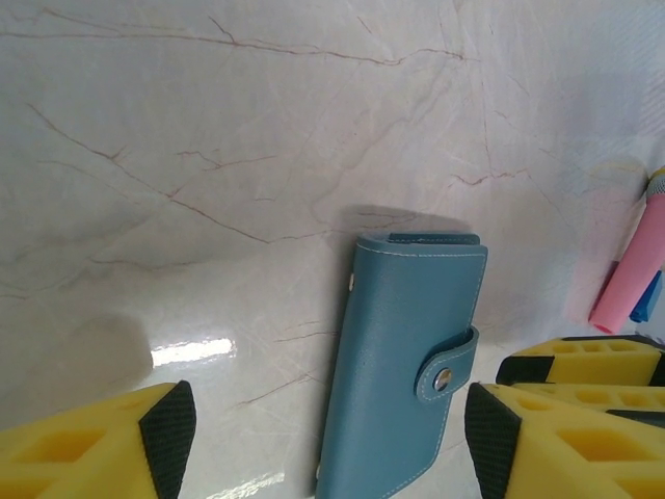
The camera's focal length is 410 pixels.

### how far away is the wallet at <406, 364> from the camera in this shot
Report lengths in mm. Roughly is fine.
144 mm

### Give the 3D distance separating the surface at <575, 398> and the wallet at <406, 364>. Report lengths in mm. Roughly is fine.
64 mm

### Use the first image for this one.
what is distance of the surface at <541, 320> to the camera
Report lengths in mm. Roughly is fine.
274 mm

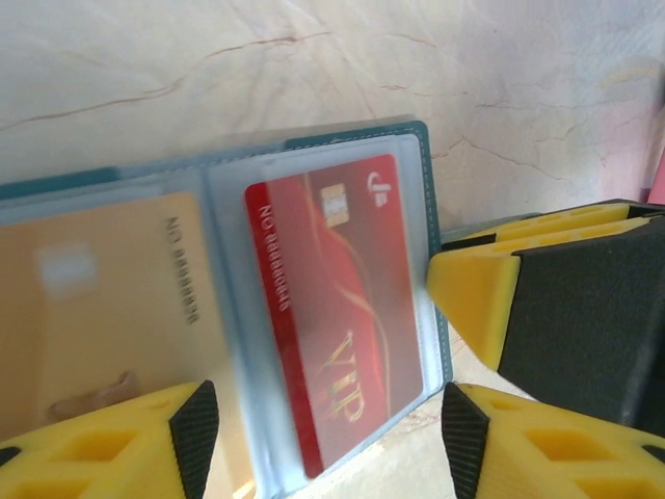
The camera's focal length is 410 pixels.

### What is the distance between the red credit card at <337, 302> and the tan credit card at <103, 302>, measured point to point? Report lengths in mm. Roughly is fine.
60 mm

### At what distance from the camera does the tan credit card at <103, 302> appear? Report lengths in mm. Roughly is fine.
81 mm

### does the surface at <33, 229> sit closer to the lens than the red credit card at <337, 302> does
Yes

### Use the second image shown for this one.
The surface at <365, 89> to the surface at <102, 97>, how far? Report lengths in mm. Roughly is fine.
76 mm

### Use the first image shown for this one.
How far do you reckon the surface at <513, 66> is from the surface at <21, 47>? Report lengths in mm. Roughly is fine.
181 mm

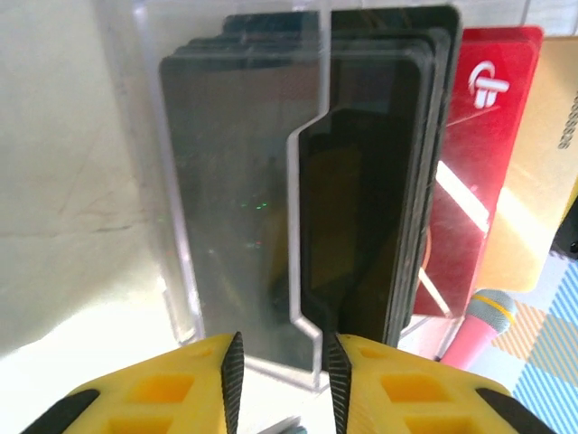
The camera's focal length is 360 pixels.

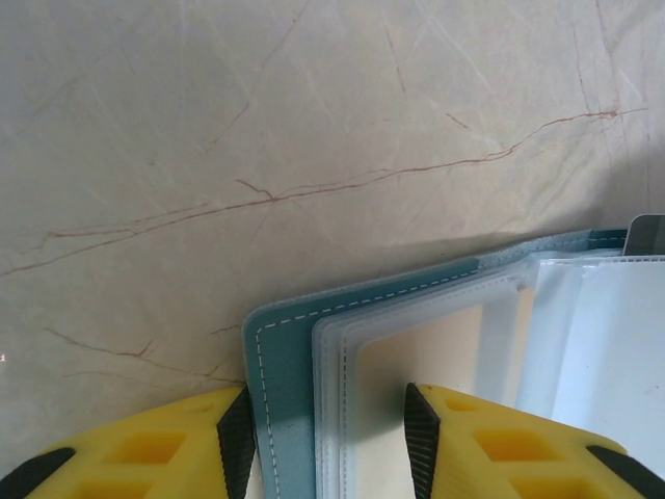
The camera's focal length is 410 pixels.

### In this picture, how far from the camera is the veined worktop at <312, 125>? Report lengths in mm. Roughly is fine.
77 mm

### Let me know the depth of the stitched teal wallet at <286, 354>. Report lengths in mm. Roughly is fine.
82 mm

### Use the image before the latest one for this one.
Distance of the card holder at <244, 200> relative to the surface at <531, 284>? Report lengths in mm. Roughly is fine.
115 mm

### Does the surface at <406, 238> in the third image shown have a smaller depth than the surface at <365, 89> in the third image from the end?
Yes

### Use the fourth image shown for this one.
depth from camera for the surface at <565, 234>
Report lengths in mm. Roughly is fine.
115 mm

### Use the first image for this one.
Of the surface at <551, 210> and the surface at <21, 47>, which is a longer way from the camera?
The surface at <551, 210>

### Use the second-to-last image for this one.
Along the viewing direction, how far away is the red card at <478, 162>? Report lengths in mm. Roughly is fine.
100 mm

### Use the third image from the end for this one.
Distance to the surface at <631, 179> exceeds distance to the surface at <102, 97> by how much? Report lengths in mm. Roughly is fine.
194 mm

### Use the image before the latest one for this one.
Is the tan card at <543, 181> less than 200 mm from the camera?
Yes

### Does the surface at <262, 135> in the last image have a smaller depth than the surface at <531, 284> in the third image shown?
Yes

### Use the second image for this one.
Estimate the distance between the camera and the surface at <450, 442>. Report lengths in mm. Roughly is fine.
89 mm

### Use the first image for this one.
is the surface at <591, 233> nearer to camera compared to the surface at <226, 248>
No

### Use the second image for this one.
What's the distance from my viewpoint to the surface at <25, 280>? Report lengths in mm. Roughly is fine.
73 mm

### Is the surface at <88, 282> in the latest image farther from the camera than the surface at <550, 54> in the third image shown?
No

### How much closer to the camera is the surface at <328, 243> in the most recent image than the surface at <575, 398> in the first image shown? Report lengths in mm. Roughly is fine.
60 mm

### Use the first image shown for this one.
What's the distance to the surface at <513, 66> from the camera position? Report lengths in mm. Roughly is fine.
180 mm

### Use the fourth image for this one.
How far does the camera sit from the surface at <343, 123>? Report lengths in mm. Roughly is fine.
80 mm

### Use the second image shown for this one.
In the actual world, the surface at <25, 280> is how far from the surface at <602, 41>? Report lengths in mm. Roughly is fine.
290 mm

